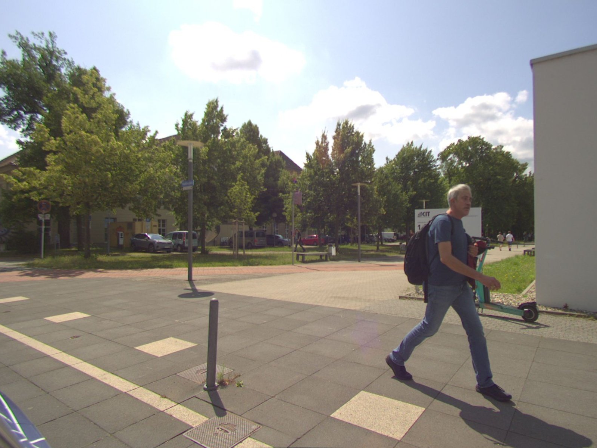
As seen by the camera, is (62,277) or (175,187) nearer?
(62,277)

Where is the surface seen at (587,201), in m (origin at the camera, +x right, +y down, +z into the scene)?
(4.90, -0.38, 6.25)

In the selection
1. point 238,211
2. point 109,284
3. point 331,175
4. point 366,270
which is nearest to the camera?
point 109,284

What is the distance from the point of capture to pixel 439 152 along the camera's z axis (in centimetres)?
6484

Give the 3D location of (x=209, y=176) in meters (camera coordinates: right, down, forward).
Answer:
(-5.32, -2.78, 22.40)

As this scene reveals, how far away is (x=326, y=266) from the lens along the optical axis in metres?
16.1

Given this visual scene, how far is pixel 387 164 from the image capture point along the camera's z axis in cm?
3874

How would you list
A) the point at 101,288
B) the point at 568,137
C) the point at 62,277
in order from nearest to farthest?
the point at 568,137
the point at 101,288
the point at 62,277

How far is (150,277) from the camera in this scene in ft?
39.1

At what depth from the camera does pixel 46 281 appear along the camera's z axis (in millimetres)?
11006

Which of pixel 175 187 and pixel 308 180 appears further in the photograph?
pixel 308 180

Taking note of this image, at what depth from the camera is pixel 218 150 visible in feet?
73.2

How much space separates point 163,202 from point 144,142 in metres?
3.28

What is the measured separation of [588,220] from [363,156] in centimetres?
1986

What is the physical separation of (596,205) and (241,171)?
19083mm

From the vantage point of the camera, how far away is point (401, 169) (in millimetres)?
36528

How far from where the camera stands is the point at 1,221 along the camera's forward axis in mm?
25826

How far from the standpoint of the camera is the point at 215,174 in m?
21.8

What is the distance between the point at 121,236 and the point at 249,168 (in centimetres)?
1711

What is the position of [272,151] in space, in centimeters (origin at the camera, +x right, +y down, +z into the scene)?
(-319, -866, 4560)

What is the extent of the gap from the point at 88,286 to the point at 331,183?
16.1 meters

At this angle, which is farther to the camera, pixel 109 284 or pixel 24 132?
pixel 24 132

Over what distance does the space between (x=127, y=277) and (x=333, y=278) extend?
6587 mm
